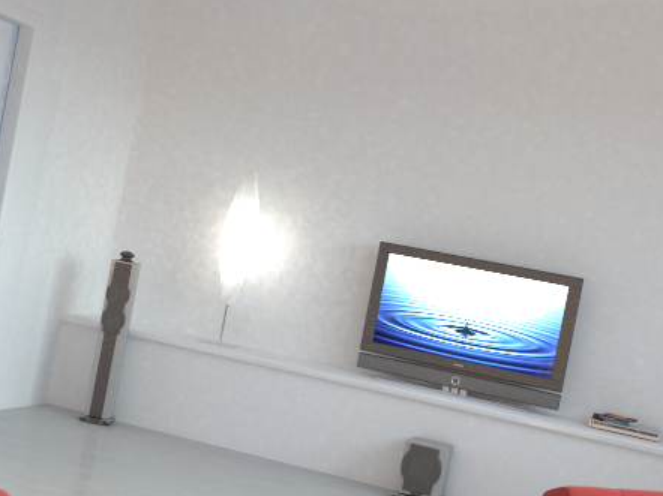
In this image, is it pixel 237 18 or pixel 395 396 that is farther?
pixel 237 18

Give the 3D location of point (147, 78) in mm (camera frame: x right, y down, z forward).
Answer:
(-1374, -1268, 9880)

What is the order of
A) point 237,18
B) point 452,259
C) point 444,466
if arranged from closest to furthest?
point 444,466 < point 452,259 < point 237,18

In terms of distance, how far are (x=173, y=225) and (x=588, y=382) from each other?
10.3 ft

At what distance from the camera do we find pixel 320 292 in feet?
31.0

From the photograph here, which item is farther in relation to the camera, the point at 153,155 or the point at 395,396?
the point at 153,155

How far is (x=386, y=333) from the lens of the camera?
9.07 meters

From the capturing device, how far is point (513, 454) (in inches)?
333

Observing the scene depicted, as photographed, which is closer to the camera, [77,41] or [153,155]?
[77,41]

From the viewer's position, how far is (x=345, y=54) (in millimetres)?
9495

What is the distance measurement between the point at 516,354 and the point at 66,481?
10.8 ft

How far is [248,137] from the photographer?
31.7 ft

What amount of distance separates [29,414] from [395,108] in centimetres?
328

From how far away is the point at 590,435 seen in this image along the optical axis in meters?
8.30

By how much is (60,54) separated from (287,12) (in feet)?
6.00

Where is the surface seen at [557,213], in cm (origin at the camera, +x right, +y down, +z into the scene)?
(150, -23, 906)

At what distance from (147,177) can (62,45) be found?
1537 mm

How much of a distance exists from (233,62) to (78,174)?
4.77 ft

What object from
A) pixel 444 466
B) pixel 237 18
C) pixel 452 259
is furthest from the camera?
pixel 237 18

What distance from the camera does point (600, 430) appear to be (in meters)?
8.48

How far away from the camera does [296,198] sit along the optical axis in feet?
31.3

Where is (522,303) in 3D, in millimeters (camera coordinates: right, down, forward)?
(1243, 364, 8851)

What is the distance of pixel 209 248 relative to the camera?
31.8 feet
